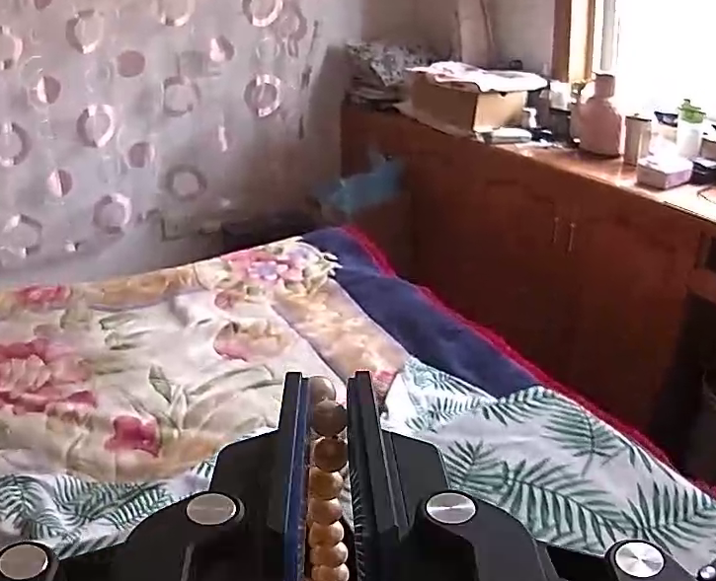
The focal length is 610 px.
> For this image, determine the depth of the spot at pixel column 463, row 511. Tell me briefly.
0.08 meters.
> Say the depth of the spot at pixel column 7, row 356. Tell me briefly.
About 1.09 meters.
> Does the spot at pixel column 611, row 2 appear closer to the camera than the spot at pixel column 146, row 297 in this picture? Yes or no?
no
> Depth to the spot at pixel column 649, row 110, please. Tell me briefly.
1.61 meters, roughly.
> How much more depth does the spot at pixel column 217, row 223 have than the spot at pixel column 641, row 332? Tell me briefly.
Something like 0.80 meters.
